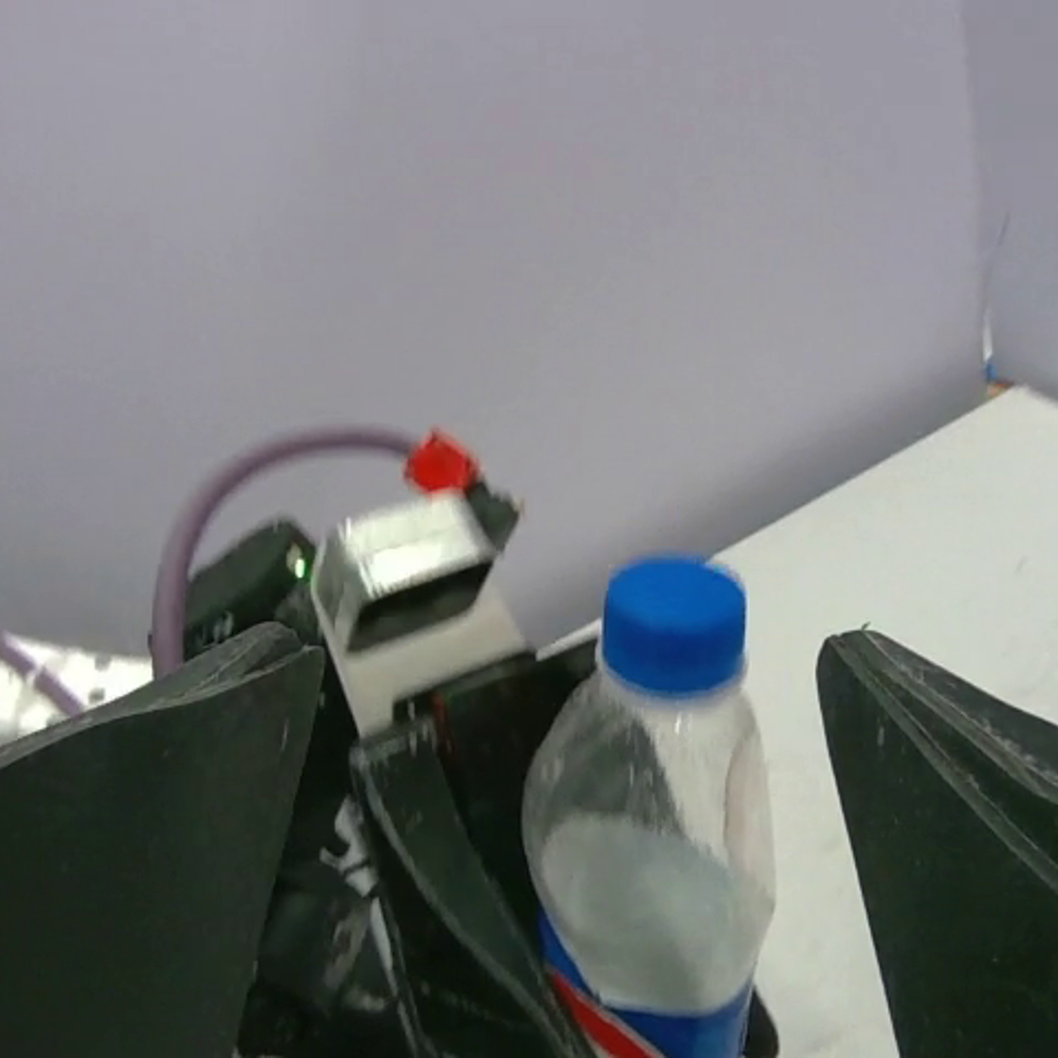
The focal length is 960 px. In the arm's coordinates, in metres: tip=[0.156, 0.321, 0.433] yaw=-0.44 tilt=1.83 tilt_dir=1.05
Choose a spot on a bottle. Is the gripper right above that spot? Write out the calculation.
Bottle: pixel (646, 821)
Where the gripper would land: (711, 1005)
Error right in the image ≈ -0.003 m
Error up in the image ≈ 0.018 m
Image right, in the arm's axes = (cos(yaw), sin(yaw)) = (cos(-0.44), sin(-0.44)) = (0.905, -0.426)
Image up, in the arm's axes = (-sin(yaw), cos(yaw)) = (0.426, 0.905)
Move = error right * image right + error up * image up = -0.003 * (0.905, -0.426) + 0.018 * (0.426, 0.905) = (0.005, 0.018) m
Goal = tip + move = (0.156, 0.321) + (0.005, 0.018) = (0.161, 0.339) m
Distance to move = sqrt(0.005^2 + 0.018^2) = 0.019 m
Lined up (within 0.02 m)? 0.019 < 0.02, so yes
